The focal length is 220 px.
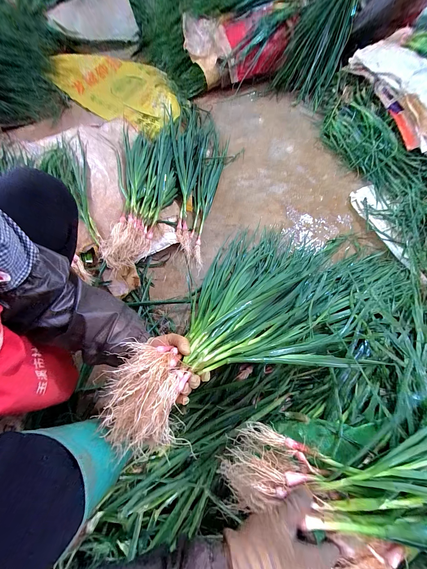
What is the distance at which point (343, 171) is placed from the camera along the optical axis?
86.5cm

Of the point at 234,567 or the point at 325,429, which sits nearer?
the point at 234,567

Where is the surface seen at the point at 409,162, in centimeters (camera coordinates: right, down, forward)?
(73.0, -45.5, 81.4)

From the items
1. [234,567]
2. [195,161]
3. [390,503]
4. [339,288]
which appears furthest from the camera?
[195,161]

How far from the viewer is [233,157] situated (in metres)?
0.927

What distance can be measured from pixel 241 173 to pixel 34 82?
3.274 feet

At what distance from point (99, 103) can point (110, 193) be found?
652 millimetres

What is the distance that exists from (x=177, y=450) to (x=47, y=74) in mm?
1521

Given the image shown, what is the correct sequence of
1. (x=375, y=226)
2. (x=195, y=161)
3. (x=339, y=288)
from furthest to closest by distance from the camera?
(x=195, y=161), (x=375, y=226), (x=339, y=288)

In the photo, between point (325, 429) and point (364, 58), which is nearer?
point (325, 429)

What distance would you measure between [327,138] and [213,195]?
0.525 metres

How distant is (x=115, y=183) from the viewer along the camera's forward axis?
0.747 m

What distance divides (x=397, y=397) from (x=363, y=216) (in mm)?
618

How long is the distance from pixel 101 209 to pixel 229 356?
0.648 meters

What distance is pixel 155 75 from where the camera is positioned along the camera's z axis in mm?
1025

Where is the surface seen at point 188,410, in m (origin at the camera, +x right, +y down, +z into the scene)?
(-0.052, 0.265, 0.459)

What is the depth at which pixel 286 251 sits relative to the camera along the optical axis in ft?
2.345

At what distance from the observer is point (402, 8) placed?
2.760 feet

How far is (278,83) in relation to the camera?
1030 millimetres

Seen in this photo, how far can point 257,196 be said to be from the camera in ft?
2.727

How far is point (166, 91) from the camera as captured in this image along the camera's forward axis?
3.298ft

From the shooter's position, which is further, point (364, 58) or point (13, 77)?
point (13, 77)

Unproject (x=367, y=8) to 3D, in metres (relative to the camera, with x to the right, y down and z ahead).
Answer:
(0.560, -1.006, 0.793)
